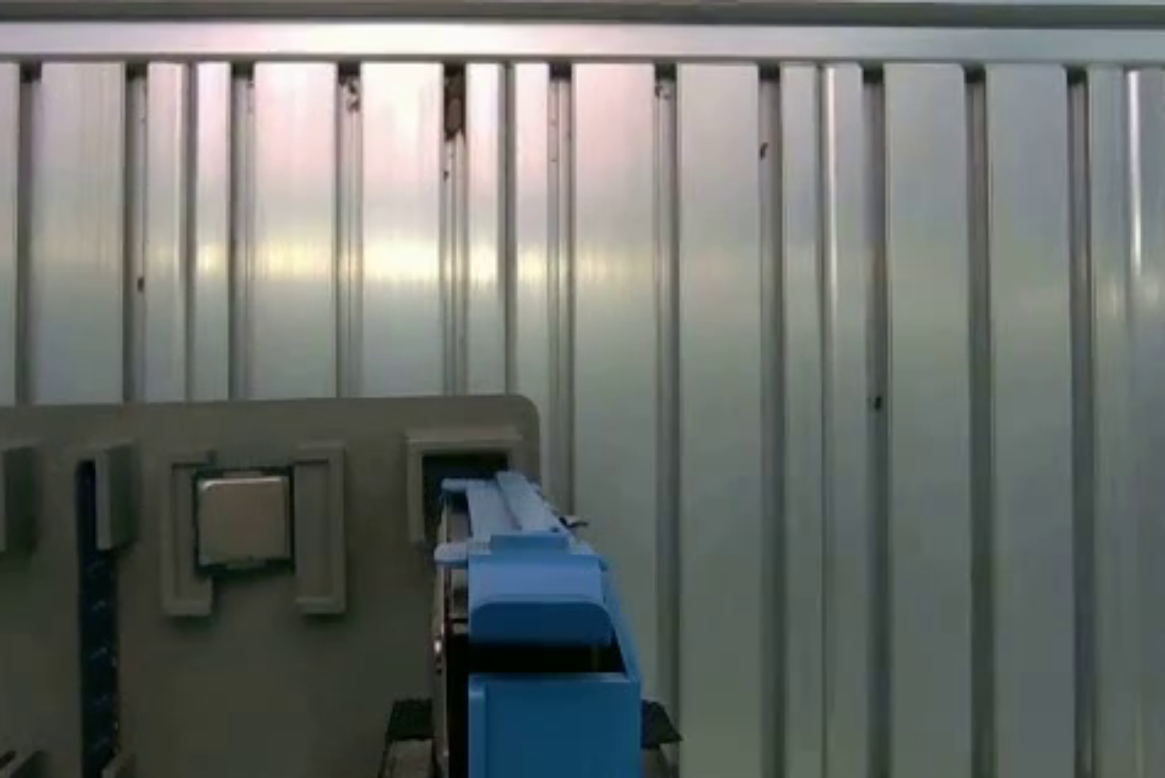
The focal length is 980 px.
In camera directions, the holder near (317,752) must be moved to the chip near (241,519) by 0.026 m left, 0.086 m up and 0.008 m back.
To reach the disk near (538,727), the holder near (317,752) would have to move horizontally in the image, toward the right.
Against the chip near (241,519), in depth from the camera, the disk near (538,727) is closer.
